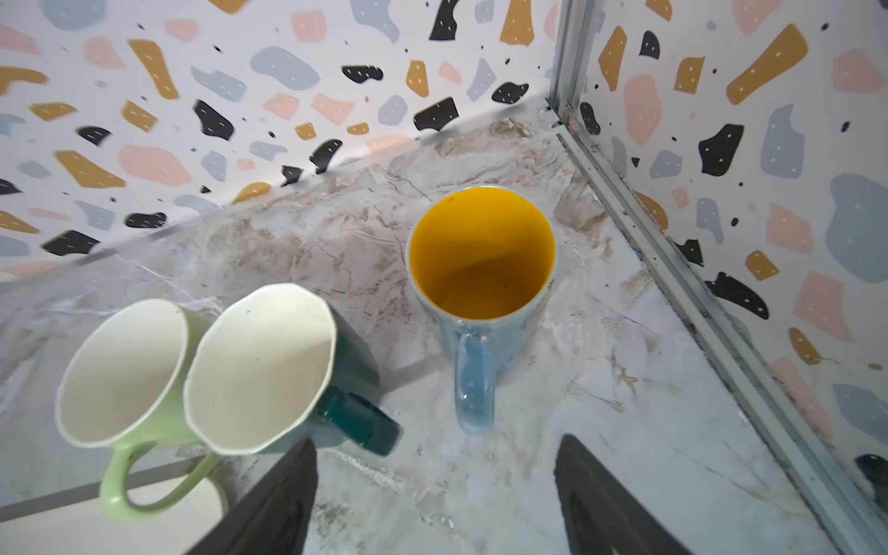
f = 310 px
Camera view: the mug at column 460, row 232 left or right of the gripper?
Right, no doubt.

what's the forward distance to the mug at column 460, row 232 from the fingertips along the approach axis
Around 14.6 centimetres forward.

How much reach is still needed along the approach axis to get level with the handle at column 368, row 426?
Close to 4.3 centimetres.

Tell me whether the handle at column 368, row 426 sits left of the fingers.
Yep.

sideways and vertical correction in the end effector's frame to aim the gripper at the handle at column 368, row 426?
Shift 3.5 centimetres left and 4.2 centimetres down.

